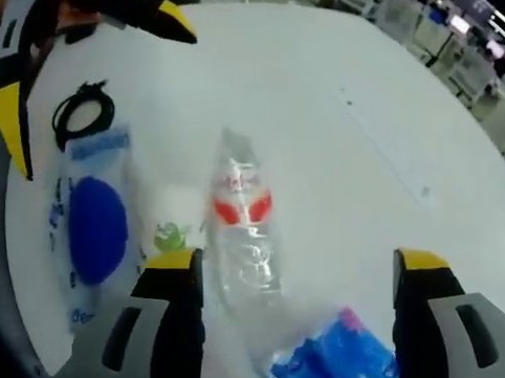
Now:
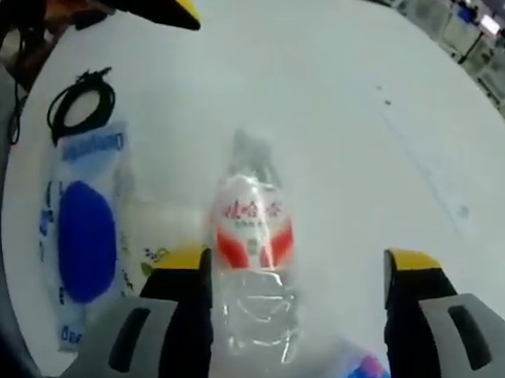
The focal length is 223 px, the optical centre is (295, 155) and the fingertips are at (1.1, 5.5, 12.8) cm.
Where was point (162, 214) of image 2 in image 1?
[169, 193]
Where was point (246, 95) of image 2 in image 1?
[230, 100]
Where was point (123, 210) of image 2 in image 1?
[133, 196]
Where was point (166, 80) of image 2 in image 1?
[160, 89]
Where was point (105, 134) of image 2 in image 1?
[112, 135]
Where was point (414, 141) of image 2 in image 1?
[378, 135]
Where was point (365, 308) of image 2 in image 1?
[344, 272]
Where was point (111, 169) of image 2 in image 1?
[118, 164]
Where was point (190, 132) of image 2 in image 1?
[185, 131]
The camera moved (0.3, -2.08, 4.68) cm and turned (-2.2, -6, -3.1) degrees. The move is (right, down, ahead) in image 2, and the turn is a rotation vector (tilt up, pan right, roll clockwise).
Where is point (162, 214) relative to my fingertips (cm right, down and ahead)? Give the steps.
Same point in image 1: (169, 193)
Lens distortion: noticeable, but triangulation still works here
With the camera's turn undone = (169, 193) rotated by (2.2, 6, 3.1) degrees = (197, 177)
Disparity in y = 177 - 214 = -37 px
Pixels from centre = 177 - 155 = 22 px
Depth = (focal length · move down - pixels from centre · move ahead) / disparity = (223 · (-2.08) - 22 · 4.68) / (-37) = (-463.84 - 102.96) / (-37) = -566.8 / (-37) = 15.3 cm
Right of the camera ≈ -10.8 cm
Down from the camera ≈ 4.8 cm
Offset = (right, down, depth) - fingertips = (-10.8, 4.8, 15.3) - (1.1, 5.5, 12.8) = (-11.9, -0.7, 2.5) cm
Between the fingers? no
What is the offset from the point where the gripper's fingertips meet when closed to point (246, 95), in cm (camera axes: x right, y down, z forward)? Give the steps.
Same point in image 1: (230, 100)
Lens distortion: too large to triangulate
Estimated depth ≈ 25.0 cm
Right of the camera ≈ -5.7 cm
Down from the camera ≈ -7.0 cm
Offset = (right, down, depth) - fingertips = (-5.7, -7.0, 25.0) - (1.1, 5.5, 12.8) = (-6.8, -12.5, 12.2) cm
Between the fingers? no
